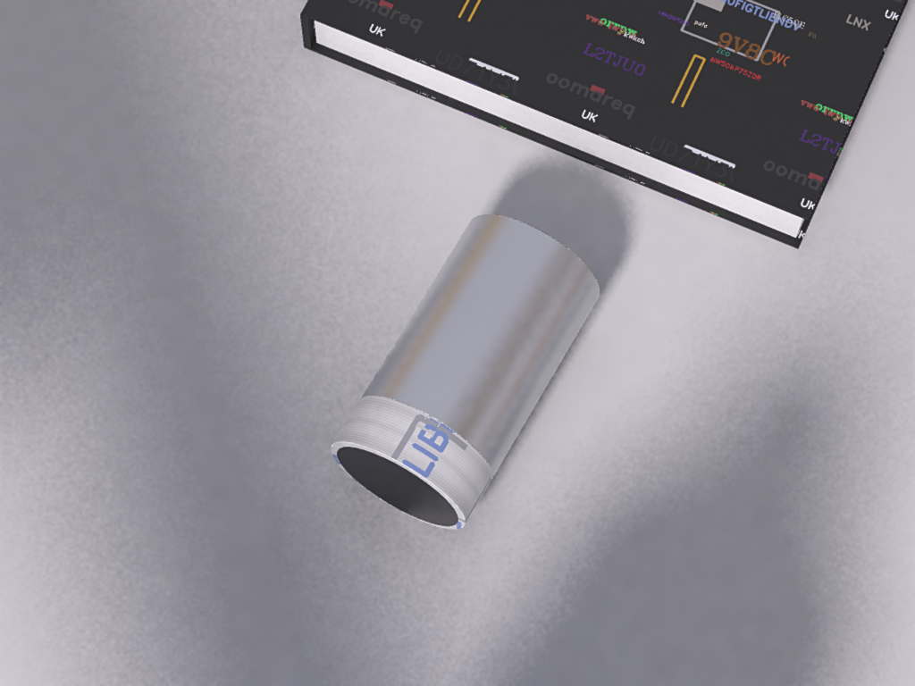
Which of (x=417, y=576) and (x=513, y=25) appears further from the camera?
(x=513, y=25)

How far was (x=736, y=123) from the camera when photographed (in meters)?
0.525

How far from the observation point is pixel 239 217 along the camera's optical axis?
1.751 feet

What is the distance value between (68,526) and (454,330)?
96mm

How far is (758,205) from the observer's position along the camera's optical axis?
526mm

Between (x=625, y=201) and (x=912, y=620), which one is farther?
(x=625, y=201)

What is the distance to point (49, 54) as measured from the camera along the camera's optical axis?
55.0cm

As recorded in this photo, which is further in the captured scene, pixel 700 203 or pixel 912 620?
pixel 700 203

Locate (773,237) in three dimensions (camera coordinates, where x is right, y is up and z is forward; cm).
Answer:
(7.2, 2.4, 53.1)

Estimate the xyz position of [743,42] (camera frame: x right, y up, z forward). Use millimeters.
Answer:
(66, 69, 533)

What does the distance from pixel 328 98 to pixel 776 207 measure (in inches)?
4.29

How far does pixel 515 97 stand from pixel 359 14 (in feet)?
0.137

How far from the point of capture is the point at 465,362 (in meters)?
0.485

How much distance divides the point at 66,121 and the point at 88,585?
0.113 meters

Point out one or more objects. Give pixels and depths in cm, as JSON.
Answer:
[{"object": "battery", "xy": [466, 371], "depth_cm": 48.4}]

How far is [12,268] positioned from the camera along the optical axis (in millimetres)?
529

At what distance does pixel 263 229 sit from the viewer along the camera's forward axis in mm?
533

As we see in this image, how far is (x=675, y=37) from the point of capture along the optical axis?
1.750 feet
